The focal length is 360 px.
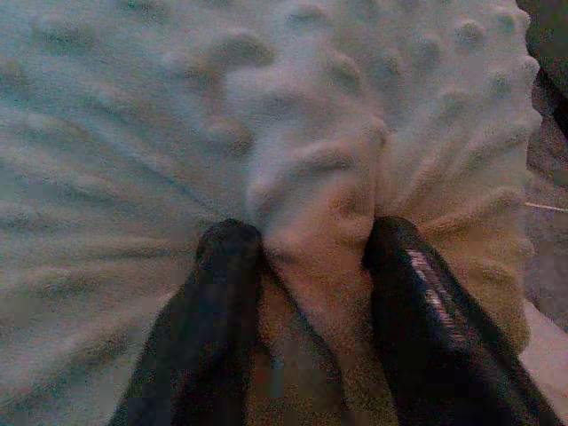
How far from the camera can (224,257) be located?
75 mm

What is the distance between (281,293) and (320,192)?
2.6 cm

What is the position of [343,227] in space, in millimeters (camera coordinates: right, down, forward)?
(14, 4, 85)

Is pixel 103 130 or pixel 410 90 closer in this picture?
pixel 103 130

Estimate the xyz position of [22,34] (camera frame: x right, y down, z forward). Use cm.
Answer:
(-6.1, -4.1, 8.3)

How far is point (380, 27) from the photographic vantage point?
0.334 feet

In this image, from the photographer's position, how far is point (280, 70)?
0.297ft

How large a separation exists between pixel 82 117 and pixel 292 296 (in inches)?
2.61

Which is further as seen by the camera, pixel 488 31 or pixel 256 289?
pixel 488 31

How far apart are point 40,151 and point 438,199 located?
0.109 m

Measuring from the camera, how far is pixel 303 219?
8.4 cm

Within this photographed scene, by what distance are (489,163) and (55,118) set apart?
0.124 m

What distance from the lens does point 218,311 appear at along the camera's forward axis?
63 mm

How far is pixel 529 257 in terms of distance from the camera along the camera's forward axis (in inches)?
4.25

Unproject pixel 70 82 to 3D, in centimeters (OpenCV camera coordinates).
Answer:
(-5.1, -3.1, 8.5)

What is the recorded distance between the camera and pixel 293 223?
0.084 m

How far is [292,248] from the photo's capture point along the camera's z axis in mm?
80

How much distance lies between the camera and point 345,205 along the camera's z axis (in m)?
0.087

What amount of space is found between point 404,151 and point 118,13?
0.082 meters

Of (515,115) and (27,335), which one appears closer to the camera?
(27,335)

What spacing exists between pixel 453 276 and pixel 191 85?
0.240 feet
